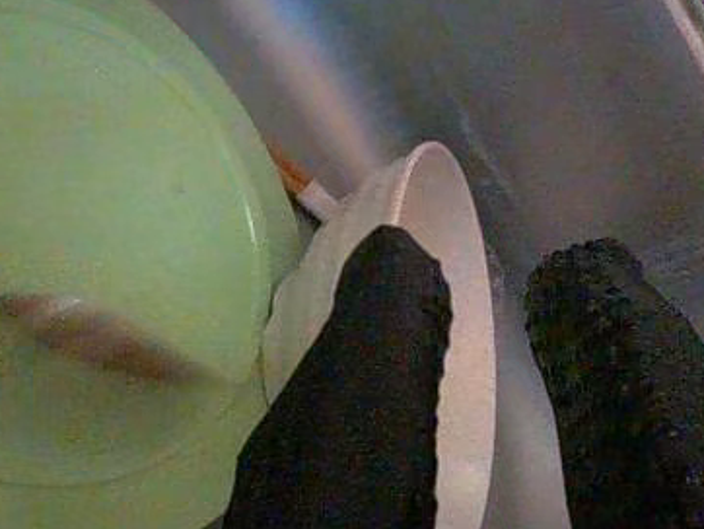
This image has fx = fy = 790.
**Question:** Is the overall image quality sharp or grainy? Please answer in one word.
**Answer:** Grainy

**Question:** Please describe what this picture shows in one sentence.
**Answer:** The picture shows two black gripper fingers around the rim of a pale dish, beside a large light green round item, against a grey, metallic-looking surface.

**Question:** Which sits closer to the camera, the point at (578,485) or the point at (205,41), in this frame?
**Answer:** point at (578,485)

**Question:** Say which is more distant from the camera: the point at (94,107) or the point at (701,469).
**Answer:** point at (94,107)

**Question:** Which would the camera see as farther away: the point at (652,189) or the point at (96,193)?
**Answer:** point at (652,189)

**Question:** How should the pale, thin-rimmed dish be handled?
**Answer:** It should be gripped gently but securely by its rim and lifted slowly.

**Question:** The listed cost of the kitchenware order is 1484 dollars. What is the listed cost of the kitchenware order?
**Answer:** The listed cost of the kitchenware order is 1484 dollars.

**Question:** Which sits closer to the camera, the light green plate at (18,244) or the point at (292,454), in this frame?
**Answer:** point at (292,454)

